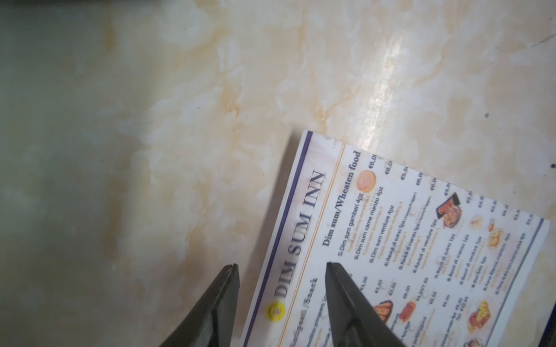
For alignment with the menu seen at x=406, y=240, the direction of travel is right.
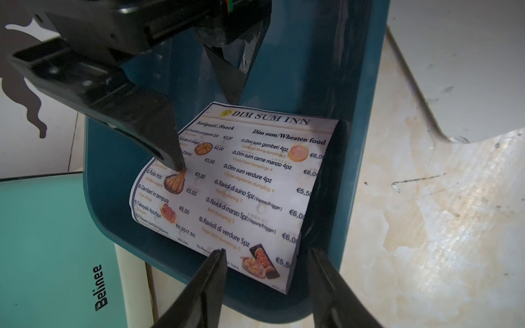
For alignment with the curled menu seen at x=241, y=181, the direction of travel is left.
